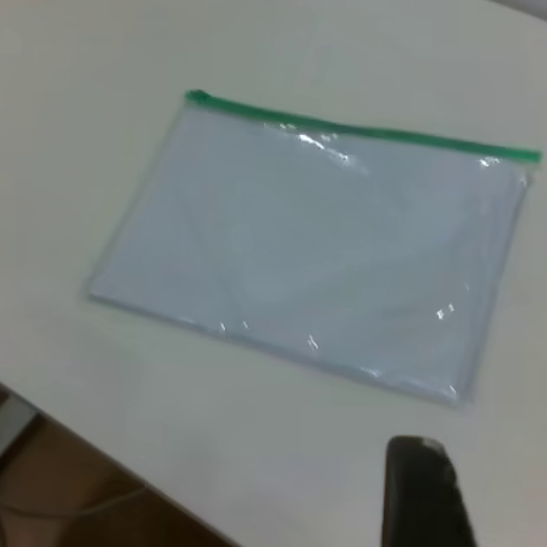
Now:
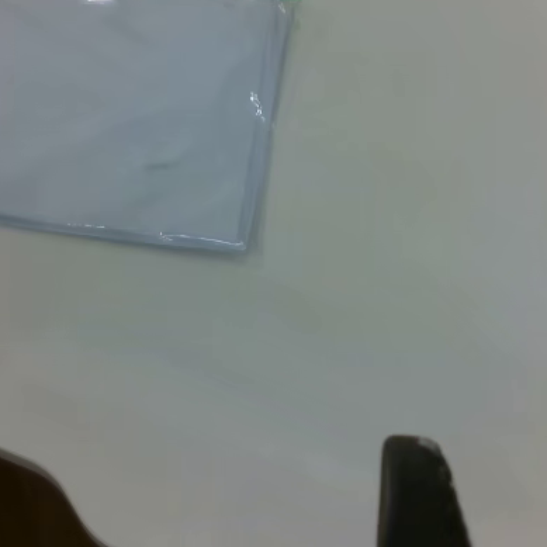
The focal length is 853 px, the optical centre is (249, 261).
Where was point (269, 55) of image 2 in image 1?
[502, 218]
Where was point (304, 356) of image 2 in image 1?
[503, 510]
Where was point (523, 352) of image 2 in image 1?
out of view
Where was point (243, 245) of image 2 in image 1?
[457, 396]
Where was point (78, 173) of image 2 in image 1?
[323, 311]
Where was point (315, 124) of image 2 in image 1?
[538, 289]
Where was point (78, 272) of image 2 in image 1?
[315, 400]
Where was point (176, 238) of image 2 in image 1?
[400, 382]
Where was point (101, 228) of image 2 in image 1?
[338, 364]
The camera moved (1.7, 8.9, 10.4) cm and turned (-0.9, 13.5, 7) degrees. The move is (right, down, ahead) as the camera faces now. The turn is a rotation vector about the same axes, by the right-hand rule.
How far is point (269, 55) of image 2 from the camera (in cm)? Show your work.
Same point in image 1: (502, 218)
Lens distortion: small
With the camera's turn undone = (502, 218) rotated by (0.9, -13.5, -7) degrees = (287, 189)
Disparity in y = 189 - 55 = 134 px
Pixels from centre = 189 - 261 = -72 px
Depth = (focal length * move down - pixels from centre * move ahead) / disparity = (853 * 8.9 - (-72) * 10.4) / 134 = (7591.7 - (-748.8)) / 134 = 8340.5 / 134 = 62.2 cm
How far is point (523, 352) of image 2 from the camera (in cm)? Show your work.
Same point in image 1: out of view, so can't triangulate
Estimated depth ~ 51.6 cm
